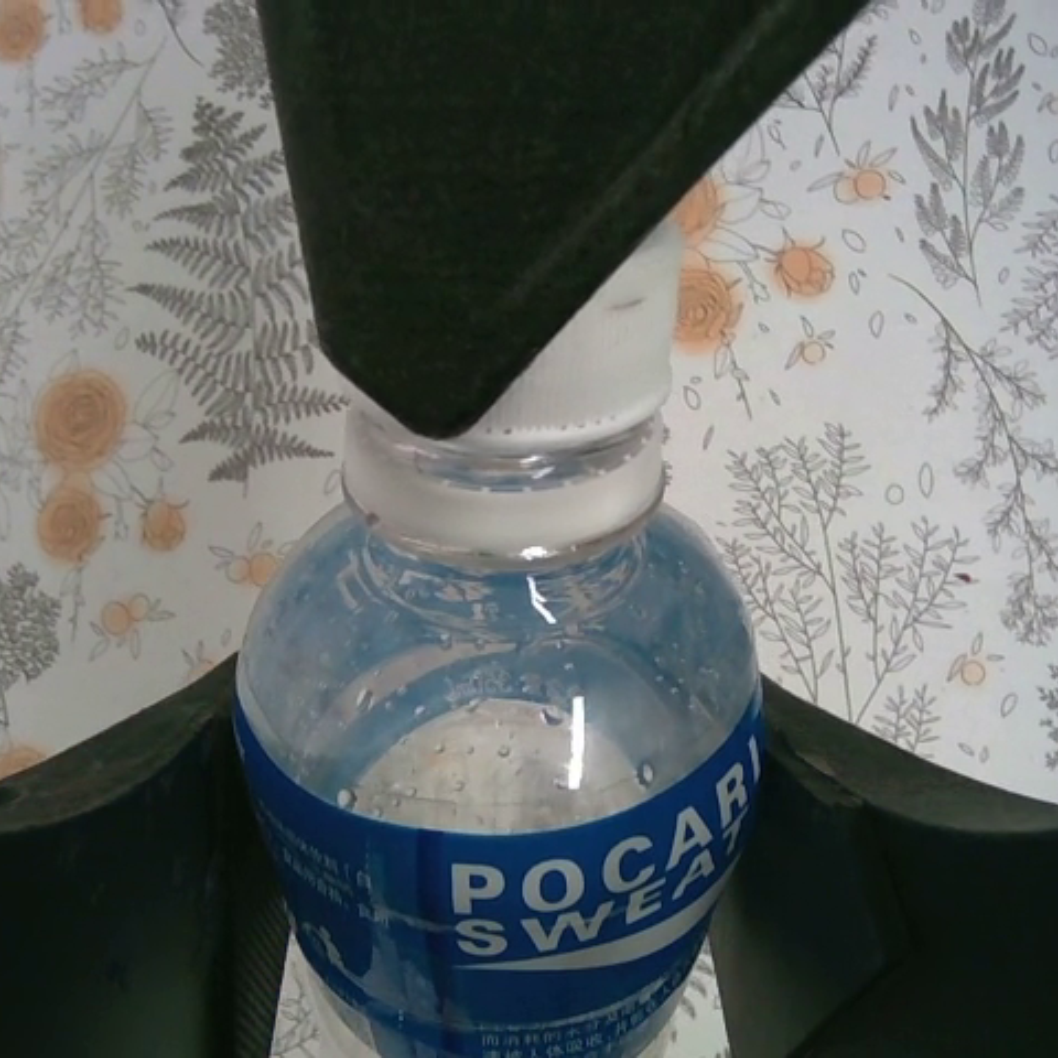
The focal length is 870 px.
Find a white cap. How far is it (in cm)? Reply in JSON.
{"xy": [600, 375], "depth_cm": 6.8}
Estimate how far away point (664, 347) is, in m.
0.07
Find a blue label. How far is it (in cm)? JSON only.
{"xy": [536, 942], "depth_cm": 8.0}
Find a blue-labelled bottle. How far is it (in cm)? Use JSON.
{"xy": [499, 684], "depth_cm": 8.0}
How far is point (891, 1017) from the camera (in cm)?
6.9
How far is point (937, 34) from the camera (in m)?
0.30
